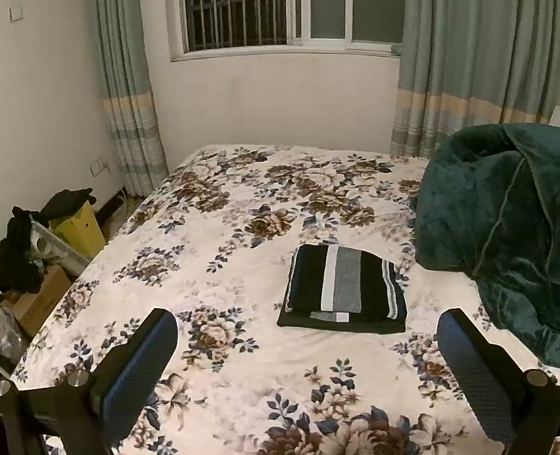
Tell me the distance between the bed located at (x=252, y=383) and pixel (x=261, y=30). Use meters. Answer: 2.093 meters.
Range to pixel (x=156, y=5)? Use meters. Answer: 1.585 meters.
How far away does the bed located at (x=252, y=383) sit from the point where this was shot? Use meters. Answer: 0.592 meters.
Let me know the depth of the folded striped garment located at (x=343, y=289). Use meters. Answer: 0.746 meters.
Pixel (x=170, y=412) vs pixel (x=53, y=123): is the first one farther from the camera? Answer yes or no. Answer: No.
